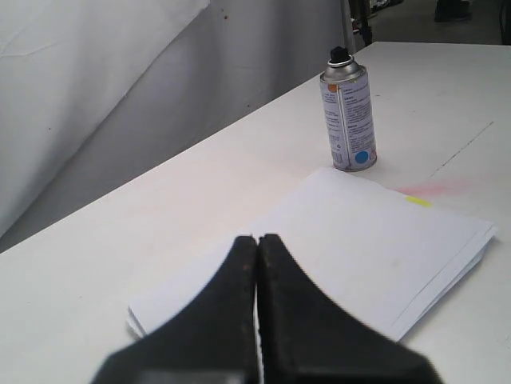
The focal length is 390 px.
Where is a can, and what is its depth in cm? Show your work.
Pixel: (348, 120)
Endpoints: (340, 47), (354, 171)
Span in the image = √((354 - 340)² + (171 - 47)²) = 125 px
Real span ≈ 16.4 cm
Depth = focal length × real span / span in the image = 390 × 16.4 / 125 = 51.2 cm
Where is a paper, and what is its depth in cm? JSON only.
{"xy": [351, 248], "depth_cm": 41.2}
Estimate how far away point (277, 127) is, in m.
0.715
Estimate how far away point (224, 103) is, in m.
1.058
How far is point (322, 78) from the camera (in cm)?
49.4
